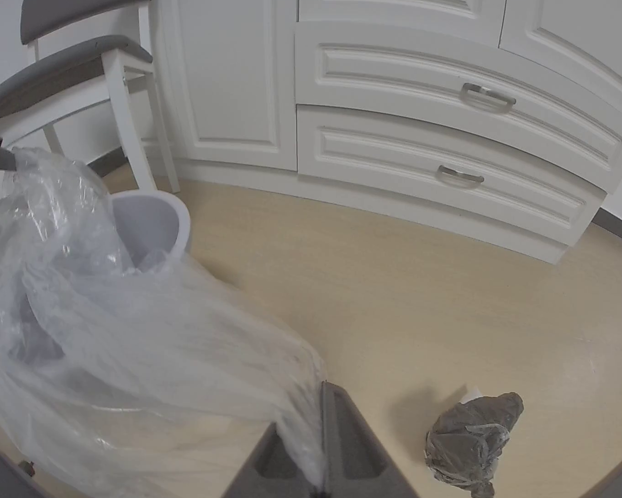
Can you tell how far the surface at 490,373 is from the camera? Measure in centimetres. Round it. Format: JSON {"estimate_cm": 30}
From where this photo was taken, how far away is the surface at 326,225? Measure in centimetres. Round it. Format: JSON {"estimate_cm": 59}
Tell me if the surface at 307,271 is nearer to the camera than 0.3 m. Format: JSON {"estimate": false}
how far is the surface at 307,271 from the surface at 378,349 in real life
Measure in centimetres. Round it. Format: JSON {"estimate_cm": 20}
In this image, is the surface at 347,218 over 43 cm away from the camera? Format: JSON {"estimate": true}
